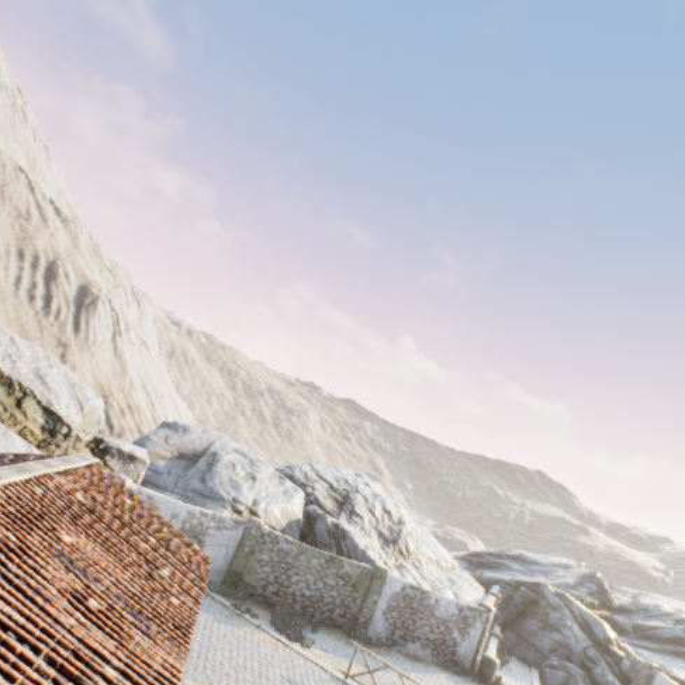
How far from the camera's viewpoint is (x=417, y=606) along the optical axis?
66.5 feet

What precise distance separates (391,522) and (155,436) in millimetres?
16715

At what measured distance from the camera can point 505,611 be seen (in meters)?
28.8

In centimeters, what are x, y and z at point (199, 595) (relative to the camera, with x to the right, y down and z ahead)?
(-312, 554, 935)

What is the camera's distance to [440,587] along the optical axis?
26.3m

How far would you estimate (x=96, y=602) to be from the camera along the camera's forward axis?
6381 mm

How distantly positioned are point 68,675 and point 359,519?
2441 cm

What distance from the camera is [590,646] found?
25743mm

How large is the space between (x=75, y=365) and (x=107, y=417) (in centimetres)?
526

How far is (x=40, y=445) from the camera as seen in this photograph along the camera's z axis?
53.6ft

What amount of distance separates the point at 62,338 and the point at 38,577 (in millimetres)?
37910

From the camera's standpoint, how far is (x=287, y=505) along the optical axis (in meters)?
23.1

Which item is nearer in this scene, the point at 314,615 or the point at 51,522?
the point at 51,522

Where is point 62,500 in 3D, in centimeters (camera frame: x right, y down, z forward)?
(-543, 309, 854)

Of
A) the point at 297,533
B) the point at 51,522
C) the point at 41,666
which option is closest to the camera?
the point at 41,666

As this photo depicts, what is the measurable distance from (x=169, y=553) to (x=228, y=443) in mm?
16944

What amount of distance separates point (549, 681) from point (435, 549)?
479 inches

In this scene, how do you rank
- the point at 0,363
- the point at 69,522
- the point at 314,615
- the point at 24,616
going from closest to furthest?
1. the point at 24,616
2. the point at 69,522
3. the point at 0,363
4. the point at 314,615

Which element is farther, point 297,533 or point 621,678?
point 621,678

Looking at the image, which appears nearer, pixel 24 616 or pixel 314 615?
pixel 24 616

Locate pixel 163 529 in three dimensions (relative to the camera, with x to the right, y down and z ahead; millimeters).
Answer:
(-4637, 4899, 11330)

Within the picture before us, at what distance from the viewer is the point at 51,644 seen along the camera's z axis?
5041 millimetres

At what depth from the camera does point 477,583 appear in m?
32.0
